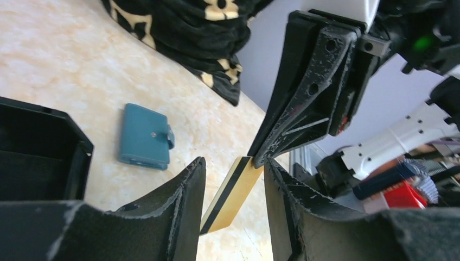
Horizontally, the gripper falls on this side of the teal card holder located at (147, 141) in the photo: right
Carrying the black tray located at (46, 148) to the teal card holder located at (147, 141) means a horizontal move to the right in the frame.
